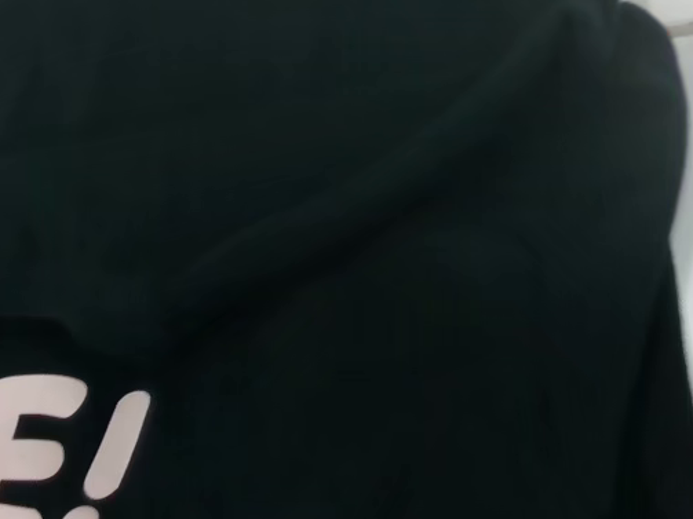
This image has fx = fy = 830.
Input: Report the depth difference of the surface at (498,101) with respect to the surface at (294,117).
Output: roughly -54 millimetres
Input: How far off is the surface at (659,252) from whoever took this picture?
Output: roughly 230 millimetres
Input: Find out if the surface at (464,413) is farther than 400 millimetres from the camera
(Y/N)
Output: N
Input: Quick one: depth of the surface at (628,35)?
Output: roughly 254 millimetres
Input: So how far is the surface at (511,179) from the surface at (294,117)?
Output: roughly 89 millimetres
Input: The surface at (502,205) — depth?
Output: roughly 248 millimetres
